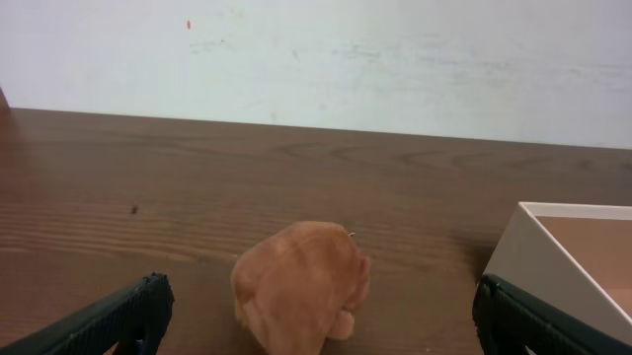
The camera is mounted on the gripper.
Input: Before grasping the plush toy, does the gripper need to go left? Return a boolean.
Output: true
Input: How far does the TCP still need to travel forward to reach the level of the plush toy?
Output: 9.2 cm
